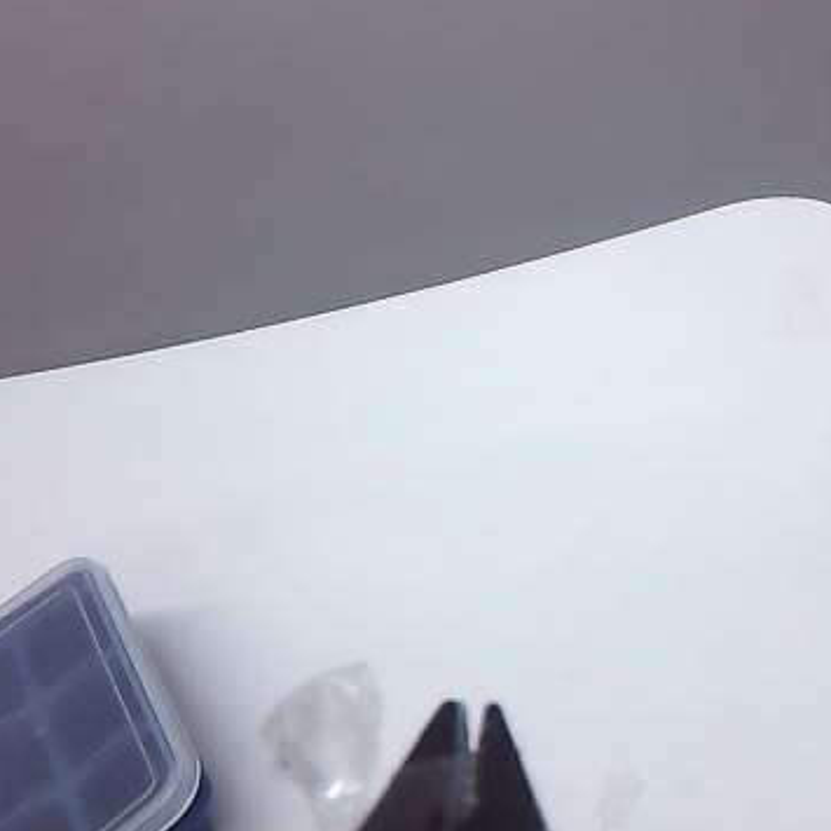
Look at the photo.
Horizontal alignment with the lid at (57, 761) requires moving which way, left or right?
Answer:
Left
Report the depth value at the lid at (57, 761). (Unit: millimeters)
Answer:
317 mm
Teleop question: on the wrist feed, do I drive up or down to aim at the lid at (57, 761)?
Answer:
Down
